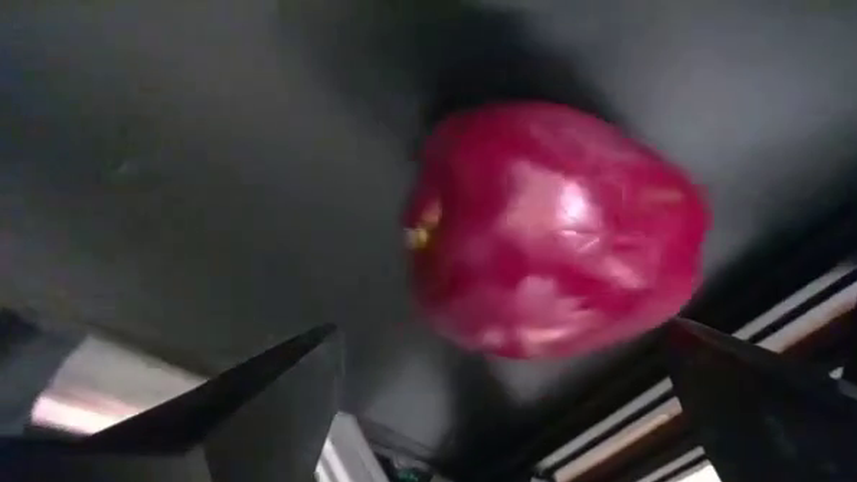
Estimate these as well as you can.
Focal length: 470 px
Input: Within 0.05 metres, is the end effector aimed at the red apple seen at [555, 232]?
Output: yes
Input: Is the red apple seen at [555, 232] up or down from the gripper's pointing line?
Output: up
